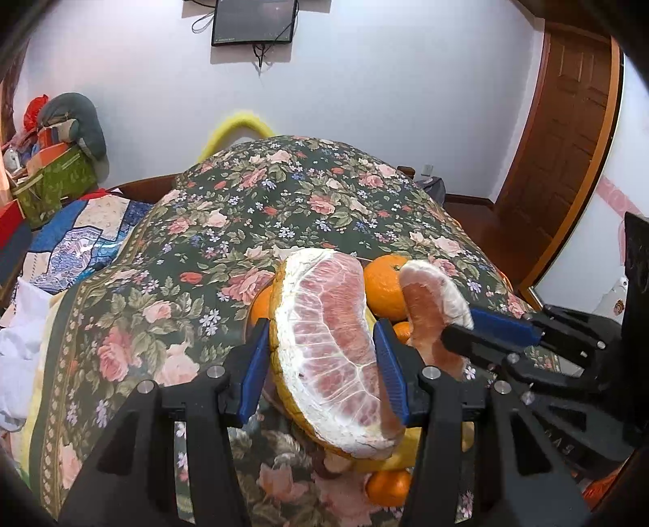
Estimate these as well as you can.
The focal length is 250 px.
> How far away from the viewer does the spot at (525, 291) sit?
The camera is 107.5 cm from the spot at (525, 291).
> From the camera's point of view, is the spot at (415, 243) more than 70 cm away?
No.
> What's the depth of the spot at (248, 442) in this frame?
Depth: 14.4 cm.
> The spot at (477, 223) from the spot at (486, 96), distance?
approx 103.1 cm
> What's the depth to the spot at (477, 223)?
Maybe 173.6 cm.
> Let me know whether the spot at (405, 121) is farther from the camera than 90 cm.
Yes.
